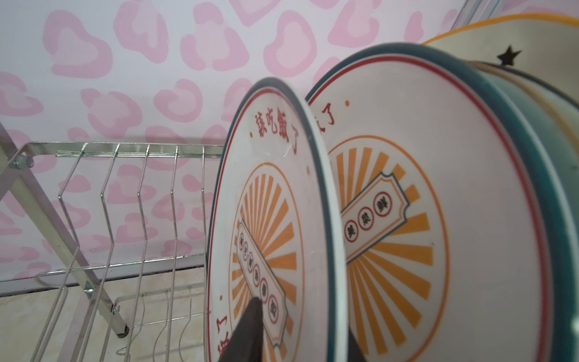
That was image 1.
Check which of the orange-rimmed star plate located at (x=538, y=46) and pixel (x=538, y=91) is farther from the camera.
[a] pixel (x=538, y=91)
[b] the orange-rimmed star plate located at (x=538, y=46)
[b]
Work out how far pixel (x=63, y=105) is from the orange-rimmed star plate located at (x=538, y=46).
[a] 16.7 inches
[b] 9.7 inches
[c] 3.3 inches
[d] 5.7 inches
[a]
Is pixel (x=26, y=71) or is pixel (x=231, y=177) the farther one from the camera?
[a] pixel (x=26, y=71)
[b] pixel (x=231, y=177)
[a]
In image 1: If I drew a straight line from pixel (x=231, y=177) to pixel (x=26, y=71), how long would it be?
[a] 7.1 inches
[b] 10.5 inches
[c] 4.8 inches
[b]
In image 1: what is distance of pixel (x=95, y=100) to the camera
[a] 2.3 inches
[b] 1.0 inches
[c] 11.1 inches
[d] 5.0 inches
[c]
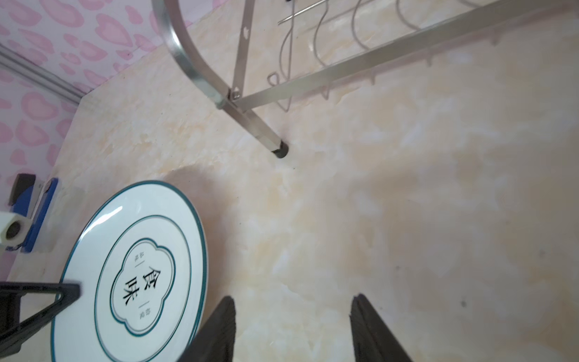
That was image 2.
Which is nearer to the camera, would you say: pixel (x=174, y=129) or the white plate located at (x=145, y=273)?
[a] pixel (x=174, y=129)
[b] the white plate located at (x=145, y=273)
[b]
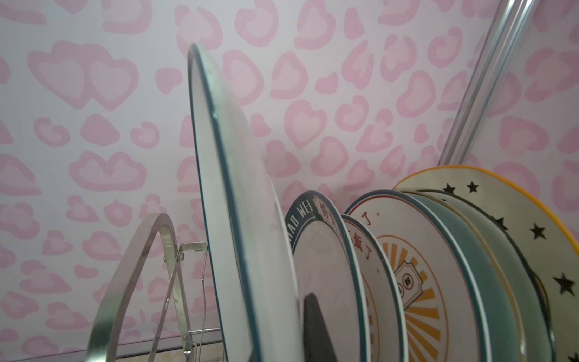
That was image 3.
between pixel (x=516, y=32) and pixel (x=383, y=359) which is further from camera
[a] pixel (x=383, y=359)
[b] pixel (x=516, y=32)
[b]
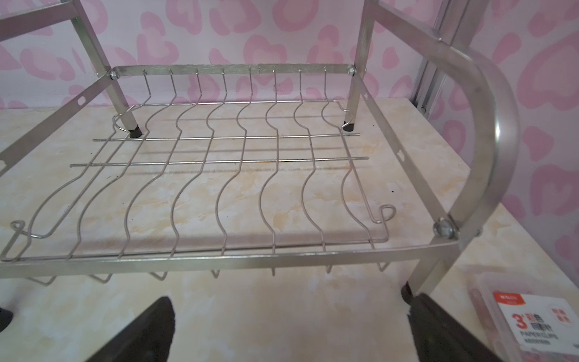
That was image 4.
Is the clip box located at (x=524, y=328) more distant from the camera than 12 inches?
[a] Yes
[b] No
[b]
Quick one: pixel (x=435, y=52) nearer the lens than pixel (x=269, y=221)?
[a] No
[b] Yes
[b]
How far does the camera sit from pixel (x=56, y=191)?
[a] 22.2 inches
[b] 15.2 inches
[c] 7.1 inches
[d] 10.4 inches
[d]
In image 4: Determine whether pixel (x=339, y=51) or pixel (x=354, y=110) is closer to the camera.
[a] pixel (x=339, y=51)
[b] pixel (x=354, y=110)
[b]
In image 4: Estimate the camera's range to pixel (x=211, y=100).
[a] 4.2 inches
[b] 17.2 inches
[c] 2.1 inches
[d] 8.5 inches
[b]
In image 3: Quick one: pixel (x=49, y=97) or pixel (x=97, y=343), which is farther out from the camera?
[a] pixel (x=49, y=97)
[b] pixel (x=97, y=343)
[a]
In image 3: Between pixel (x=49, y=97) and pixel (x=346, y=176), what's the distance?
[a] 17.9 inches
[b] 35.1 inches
[a]
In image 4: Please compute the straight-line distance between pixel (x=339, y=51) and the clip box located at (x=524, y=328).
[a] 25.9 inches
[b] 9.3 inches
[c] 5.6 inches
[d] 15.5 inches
[d]
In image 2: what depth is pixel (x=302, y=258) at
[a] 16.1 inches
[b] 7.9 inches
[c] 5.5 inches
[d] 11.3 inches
[b]
